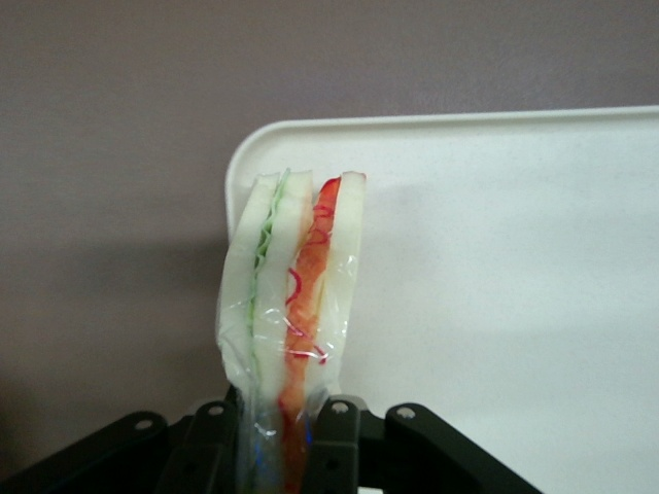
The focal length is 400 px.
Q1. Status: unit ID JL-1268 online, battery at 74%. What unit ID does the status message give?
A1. The unit ID is JL-1268.

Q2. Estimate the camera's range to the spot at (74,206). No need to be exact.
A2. Somewhere near 222 mm.

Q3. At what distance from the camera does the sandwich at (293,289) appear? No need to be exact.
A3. Roughly 151 mm.

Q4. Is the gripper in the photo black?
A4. Yes, it is black.

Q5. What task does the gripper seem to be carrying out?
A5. It seems to be placing a wrapped sandwich on a tray or picking it up from there.

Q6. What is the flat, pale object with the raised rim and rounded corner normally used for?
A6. It is normally used for carrying or holding food and other items.

